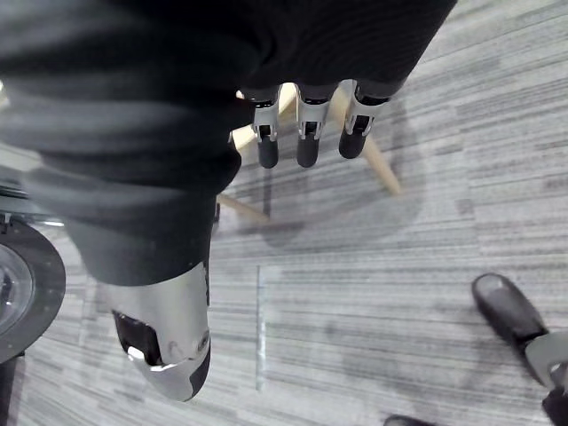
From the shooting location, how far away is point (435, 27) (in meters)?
0.06

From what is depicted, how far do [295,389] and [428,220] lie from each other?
1.644 ft

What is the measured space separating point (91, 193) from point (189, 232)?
20 mm

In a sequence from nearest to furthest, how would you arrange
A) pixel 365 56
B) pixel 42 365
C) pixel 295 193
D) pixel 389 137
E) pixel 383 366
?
pixel 365 56
pixel 383 366
pixel 389 137
pixel 295 193
pixel 42 365

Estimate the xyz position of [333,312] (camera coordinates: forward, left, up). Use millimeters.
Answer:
(643, -136, -216)

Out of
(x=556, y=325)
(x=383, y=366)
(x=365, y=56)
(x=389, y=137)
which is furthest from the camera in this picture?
(x=389, y=137)

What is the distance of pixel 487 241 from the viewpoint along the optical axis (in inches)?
20.53

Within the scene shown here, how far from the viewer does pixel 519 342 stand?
1.507ft

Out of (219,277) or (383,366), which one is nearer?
(383,366)

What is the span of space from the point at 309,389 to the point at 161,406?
54.1 centimetres

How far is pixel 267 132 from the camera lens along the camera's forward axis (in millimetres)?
138

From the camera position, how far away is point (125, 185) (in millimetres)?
49

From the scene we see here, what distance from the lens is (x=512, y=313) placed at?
0.47m

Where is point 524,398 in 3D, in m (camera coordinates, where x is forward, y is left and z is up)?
(0.448, -0.423, -0.301)

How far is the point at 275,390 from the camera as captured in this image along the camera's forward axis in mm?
679

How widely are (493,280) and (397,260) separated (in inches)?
6.65

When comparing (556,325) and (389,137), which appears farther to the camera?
(389,137)

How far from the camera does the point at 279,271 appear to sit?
745 mm

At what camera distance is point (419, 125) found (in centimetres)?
63.1

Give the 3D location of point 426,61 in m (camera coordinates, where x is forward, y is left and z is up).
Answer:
(0.658, -0.367, 0.394)

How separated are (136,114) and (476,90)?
760mm

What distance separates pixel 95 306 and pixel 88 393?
34.8 centimetres
